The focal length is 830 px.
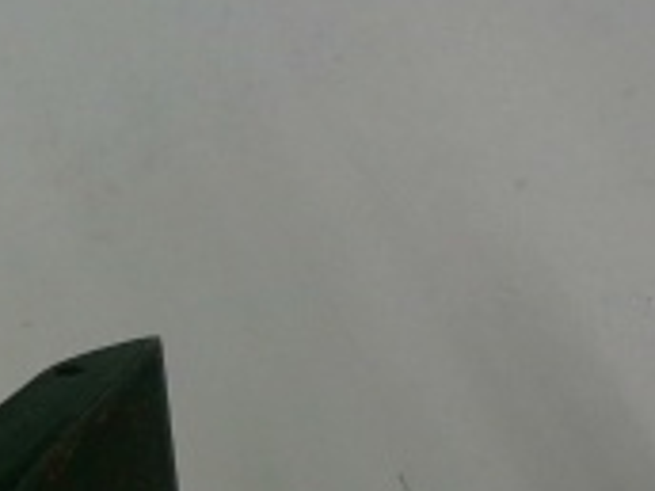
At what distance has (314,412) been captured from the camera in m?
0.211

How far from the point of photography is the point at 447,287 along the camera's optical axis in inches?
8.13

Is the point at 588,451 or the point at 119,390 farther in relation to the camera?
the point at 588,451

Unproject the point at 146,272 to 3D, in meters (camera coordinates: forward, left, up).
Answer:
(0.230, 0.047, -0.008)

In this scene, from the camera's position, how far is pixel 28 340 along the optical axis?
23.7cm

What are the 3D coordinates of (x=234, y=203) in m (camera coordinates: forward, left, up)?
(0.227, 0.023, 0.011)

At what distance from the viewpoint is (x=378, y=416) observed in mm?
206

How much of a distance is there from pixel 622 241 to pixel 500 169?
3.5 centimetres

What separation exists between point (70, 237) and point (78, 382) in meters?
0.157

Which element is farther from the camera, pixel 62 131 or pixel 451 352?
pixel 62 131

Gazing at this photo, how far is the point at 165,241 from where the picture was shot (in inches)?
9.07

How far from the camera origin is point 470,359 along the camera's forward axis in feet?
0.662

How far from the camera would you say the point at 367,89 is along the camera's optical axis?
0.221 m

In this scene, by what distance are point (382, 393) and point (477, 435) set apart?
2.6 cm

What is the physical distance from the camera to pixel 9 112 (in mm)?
250

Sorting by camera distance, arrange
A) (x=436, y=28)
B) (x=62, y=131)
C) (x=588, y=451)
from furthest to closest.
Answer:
(x=62, y=131) > (x=436, y=28) > (x=588, y=451)

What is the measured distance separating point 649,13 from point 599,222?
54 millimetres
